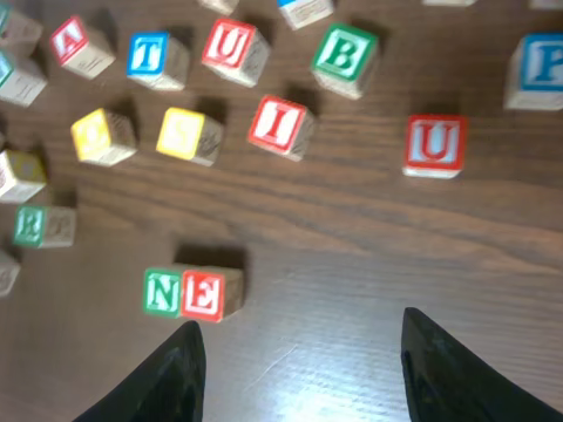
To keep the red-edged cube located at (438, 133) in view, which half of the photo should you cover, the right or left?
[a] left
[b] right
[a] left
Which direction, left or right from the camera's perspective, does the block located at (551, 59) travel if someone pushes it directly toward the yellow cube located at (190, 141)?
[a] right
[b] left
[b] left
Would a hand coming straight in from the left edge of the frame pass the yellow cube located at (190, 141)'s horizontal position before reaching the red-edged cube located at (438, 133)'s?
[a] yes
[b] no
[a] yes
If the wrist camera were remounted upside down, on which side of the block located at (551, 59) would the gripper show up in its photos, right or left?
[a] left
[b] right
[b] right
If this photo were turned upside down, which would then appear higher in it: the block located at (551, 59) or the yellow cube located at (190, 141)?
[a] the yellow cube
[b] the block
[a] the yellow cube
